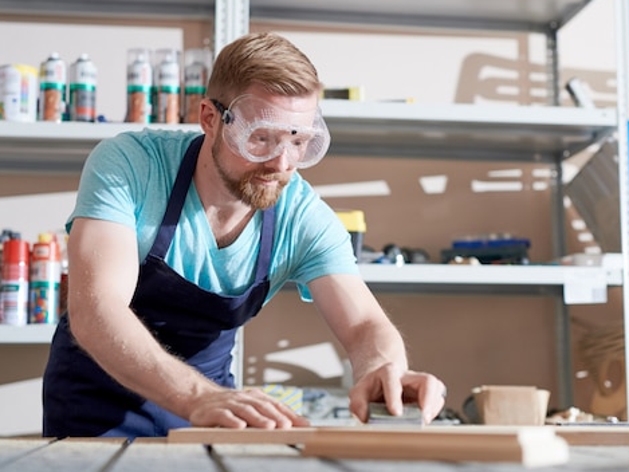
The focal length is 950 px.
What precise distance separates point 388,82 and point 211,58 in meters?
0.69

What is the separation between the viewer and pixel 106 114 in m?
2.89

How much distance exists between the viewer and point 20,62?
291 centimetres

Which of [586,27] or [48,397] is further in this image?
[586,27]

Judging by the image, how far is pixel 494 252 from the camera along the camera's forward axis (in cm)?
261

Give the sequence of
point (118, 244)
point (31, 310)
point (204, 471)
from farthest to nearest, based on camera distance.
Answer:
point (31, 310), point (118, 244), point (204, 471)

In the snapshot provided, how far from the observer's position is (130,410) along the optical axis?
1633mm

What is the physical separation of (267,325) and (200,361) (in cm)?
109

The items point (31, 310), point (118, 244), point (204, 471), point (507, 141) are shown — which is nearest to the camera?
point (204, 471)

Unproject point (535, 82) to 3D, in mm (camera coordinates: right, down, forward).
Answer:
(716, -497, 3044)

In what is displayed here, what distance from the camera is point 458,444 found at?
2.19ft

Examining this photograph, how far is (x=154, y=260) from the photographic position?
64.5 inches

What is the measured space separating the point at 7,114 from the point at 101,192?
1.06 meters

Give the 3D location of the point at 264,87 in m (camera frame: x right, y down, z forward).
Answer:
(-0.08, -0.25, 1.61)

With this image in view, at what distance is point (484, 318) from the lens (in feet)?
9.65

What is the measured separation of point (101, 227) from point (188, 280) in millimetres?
242

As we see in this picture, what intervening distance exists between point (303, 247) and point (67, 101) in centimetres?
111

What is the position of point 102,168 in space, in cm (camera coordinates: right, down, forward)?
(-34, -11, 154)

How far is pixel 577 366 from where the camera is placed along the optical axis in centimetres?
291

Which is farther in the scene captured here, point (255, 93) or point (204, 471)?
point (255, 93)

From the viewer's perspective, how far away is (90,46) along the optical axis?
2.93 m

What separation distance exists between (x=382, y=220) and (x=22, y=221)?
1.08 meters

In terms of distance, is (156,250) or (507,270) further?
(507,270)
